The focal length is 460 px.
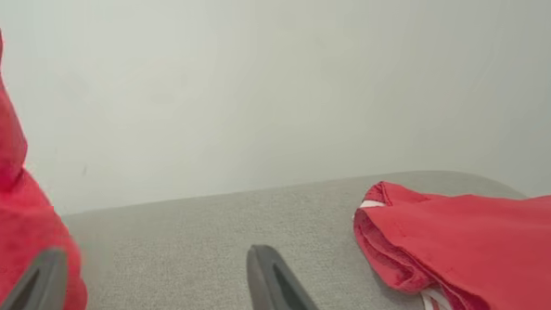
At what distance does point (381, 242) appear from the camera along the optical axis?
34.3 cm

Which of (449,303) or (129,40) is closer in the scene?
(449,303)

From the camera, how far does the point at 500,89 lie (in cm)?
70.1

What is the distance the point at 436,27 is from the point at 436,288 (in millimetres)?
441

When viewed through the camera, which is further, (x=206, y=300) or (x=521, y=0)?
(x=521, y=0)

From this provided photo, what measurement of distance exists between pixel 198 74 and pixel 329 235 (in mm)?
316

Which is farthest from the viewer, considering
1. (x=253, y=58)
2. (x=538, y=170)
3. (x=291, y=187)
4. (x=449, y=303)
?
(x=538, y=170)

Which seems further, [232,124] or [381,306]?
[232,124]

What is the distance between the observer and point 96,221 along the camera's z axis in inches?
17.00

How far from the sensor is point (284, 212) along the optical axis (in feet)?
1.44

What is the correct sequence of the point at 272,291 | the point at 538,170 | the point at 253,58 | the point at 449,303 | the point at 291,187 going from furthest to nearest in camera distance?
the point at 538,170, the point at 253,58, the point at 291,187, the point at 449,303, the point at 272,291

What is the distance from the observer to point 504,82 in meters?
0.70

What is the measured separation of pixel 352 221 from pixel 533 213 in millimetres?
127

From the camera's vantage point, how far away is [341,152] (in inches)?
26.80

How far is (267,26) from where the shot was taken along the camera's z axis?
0.62m

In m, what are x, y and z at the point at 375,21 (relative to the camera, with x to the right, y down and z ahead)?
(0.118, -0.160, 0.642)

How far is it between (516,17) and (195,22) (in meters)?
0.40

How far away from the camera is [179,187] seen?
25.37 inches

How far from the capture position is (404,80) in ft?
2.20

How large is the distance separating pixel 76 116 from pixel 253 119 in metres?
0.24

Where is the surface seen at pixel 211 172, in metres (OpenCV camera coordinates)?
(-0.089, 0.022, 0.649)

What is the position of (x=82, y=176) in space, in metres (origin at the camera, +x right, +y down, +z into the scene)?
(-0.272, 0.025, 0.613)
